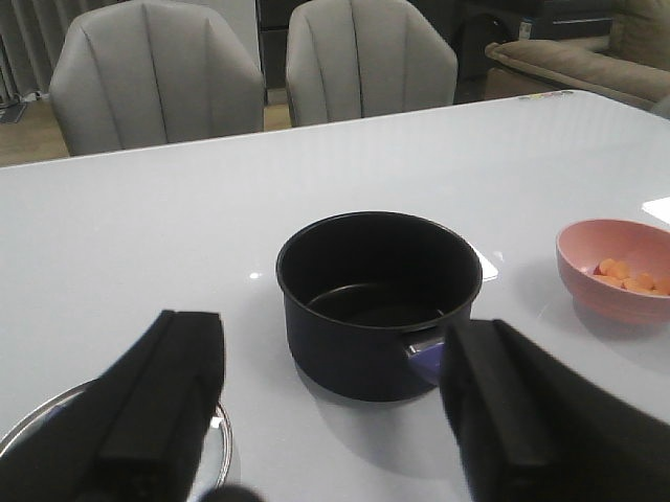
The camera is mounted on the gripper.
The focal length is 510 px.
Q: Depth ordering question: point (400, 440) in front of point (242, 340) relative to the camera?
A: yes
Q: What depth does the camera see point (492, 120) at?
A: 94.9 cm
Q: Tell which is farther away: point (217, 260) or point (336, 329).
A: point (217, 260)
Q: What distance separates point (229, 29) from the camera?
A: 123.6 cm
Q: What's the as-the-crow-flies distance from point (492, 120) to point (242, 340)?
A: 68.1 cm
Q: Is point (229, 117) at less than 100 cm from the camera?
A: no
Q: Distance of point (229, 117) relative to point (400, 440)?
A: 101.8 cm
